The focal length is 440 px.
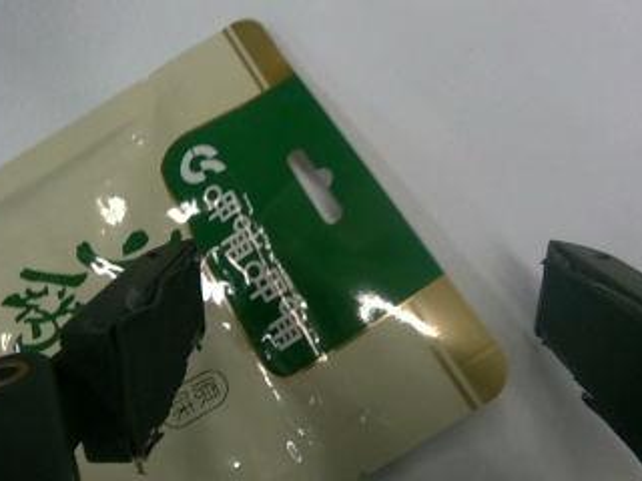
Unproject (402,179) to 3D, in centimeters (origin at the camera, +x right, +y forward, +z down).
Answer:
(2.3, 12.3, -1.7)

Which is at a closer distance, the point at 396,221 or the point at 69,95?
the point at 396,221

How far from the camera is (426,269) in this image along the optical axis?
0.332 ft

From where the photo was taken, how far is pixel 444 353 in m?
0.097

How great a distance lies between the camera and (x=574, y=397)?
10.2 cm

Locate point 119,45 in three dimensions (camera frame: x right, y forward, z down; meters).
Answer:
(-0.070, 0.152, -0.068)

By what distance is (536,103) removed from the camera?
0.403 ft

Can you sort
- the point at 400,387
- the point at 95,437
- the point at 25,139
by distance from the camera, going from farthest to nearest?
1. the point at 25,139
2. the point at 400,387
3. the point at 95,437

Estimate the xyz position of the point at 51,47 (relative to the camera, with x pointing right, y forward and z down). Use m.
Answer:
(-0.096, 0.157, -0.069)

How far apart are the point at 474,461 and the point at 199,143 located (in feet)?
0.364

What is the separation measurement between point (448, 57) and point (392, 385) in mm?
97

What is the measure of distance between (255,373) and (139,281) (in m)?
0.042

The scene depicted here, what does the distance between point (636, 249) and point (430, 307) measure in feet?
0.190

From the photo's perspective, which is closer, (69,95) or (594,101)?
(594,101)

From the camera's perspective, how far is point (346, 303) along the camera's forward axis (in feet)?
0.344

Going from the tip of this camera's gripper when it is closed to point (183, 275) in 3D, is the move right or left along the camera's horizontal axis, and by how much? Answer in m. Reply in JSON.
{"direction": "left", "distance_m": 0.038}

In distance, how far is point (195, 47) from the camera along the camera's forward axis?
0.143 meters

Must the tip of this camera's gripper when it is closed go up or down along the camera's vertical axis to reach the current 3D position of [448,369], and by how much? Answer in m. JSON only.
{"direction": "down", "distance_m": 0.022}

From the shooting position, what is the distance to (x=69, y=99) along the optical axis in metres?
0.149

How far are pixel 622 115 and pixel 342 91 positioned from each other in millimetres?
80

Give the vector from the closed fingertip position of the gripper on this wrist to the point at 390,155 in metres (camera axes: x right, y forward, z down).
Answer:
(0.008, 0.013, -0.031)

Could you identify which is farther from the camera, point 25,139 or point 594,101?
point 25,139

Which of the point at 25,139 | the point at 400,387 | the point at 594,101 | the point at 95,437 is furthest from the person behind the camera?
the point at 25,139

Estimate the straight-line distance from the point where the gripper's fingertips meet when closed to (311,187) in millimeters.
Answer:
25

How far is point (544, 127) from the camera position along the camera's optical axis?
0.121m

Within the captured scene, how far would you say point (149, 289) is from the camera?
7.5 centimetres
